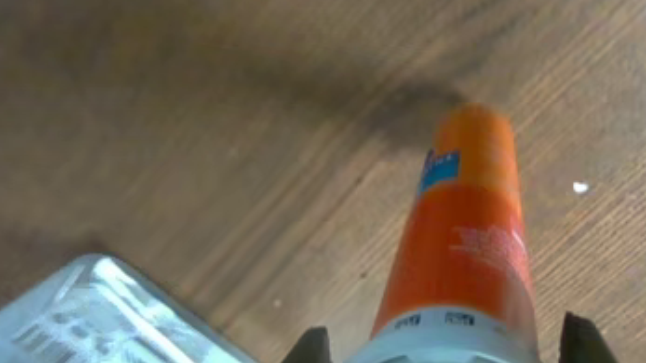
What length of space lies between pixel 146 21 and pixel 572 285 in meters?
0.189

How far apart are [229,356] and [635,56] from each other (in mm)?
196

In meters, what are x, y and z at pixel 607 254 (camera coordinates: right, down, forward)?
(0.108, 0.028, 0.218)

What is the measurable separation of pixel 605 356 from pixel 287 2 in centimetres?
16.9

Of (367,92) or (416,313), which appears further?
(367,92)

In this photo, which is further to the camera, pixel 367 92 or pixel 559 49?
pixel 367 92

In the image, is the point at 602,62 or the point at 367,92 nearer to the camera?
the point at 602,62

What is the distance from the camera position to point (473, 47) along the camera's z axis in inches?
7.97

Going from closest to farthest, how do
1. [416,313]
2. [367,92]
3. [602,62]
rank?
[416,313] → [602,62] → [367,92]

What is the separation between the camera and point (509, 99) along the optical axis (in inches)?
8.11

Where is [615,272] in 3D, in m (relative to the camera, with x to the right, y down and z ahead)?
(0.112, 0.035, 0.220)

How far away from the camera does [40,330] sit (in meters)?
0.220

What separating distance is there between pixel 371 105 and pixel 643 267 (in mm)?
120

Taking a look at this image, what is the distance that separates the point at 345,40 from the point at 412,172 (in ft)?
0.179

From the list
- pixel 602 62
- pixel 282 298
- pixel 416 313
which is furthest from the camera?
pixel 282 298

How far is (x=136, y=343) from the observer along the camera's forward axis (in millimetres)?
239

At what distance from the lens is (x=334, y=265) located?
248 millimetres

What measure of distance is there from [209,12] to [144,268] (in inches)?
4.49

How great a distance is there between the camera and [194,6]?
0.729ft

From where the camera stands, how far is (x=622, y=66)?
19.2cm

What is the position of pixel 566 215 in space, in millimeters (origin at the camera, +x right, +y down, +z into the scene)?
(91, 13, 217)

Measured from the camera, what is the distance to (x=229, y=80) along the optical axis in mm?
230

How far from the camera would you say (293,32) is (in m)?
0.217
